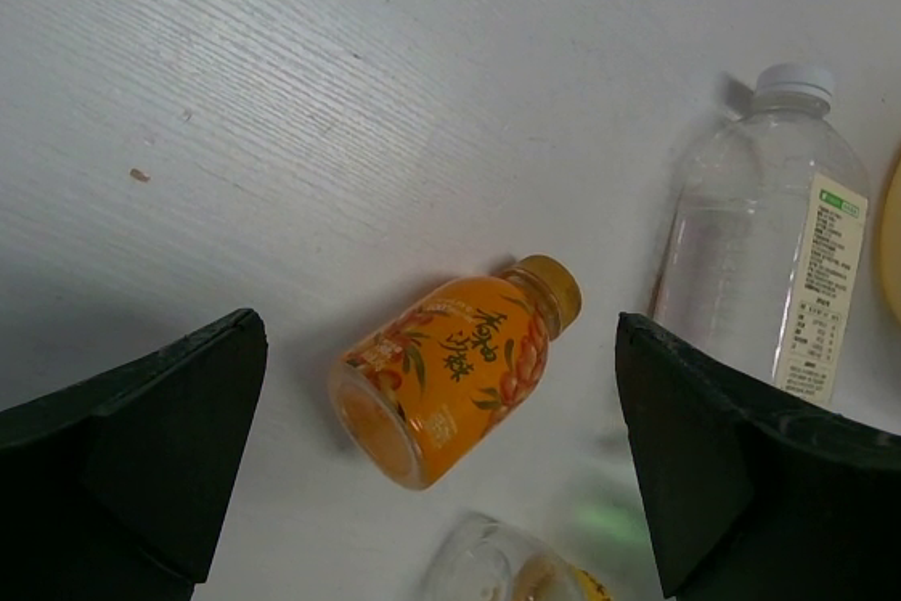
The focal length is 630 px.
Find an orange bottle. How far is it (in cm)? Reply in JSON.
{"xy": [431, 381], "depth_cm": 23.6}
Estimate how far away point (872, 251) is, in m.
0.470
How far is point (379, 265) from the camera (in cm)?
29.1
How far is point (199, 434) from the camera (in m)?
0.113
